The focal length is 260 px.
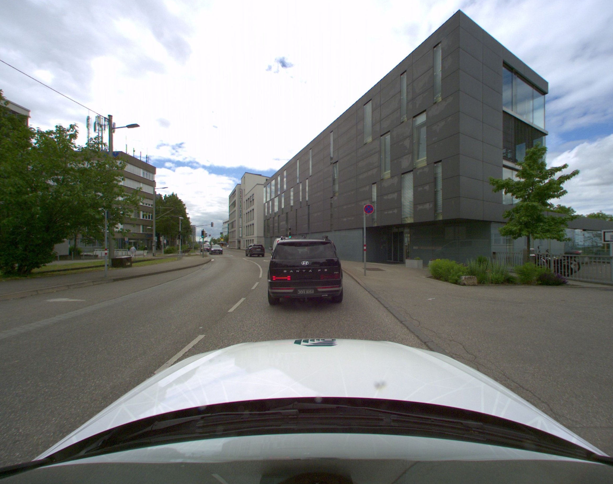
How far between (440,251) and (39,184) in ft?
68.9

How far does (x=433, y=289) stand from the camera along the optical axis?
26.4 feet

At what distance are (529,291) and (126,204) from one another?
54.0 feet

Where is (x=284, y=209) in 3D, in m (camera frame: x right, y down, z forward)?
(-3.28, -4.85, 38.11)

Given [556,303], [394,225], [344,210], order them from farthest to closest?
[344,210], [394,225], [556,303]

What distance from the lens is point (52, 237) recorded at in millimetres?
11680

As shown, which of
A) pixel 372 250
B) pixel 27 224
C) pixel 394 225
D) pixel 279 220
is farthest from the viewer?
pixel 279 220

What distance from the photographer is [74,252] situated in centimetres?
3756

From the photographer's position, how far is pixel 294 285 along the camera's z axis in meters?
5.83

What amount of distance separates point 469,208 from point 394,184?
5.13 m

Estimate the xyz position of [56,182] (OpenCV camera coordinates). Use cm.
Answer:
(-1013, -237, 1057)

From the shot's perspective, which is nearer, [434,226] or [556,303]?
[556,303]

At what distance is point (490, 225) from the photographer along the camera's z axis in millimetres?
14593

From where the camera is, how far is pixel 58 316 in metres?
6.12

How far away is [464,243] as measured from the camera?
15.8 meters

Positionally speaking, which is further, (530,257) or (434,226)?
(434,226)

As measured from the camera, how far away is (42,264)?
11554mm

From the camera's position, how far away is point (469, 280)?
908cm

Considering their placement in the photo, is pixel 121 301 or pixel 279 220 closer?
pixel 121 301

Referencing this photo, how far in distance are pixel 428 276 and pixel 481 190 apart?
21.1ft

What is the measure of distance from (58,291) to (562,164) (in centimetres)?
1853

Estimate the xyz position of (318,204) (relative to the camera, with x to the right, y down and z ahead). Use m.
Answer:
(1.34, -4.01, 27.71)

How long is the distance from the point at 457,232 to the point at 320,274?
14.1 metres
